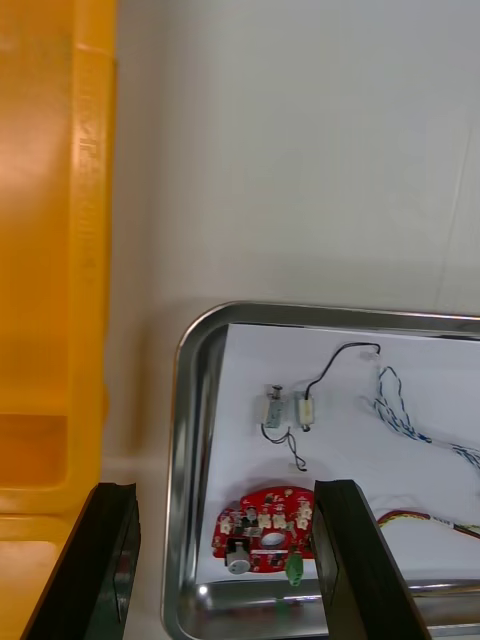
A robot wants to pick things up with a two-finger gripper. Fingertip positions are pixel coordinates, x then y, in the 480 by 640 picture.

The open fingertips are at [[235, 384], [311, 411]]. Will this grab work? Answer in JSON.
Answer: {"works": true}

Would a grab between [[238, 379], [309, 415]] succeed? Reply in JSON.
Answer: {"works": true}

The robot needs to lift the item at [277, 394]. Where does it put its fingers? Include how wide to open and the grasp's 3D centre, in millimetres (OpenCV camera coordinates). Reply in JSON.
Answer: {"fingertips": [[247, 398], [294, 411]], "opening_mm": 35, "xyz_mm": [28, 66, 272]}

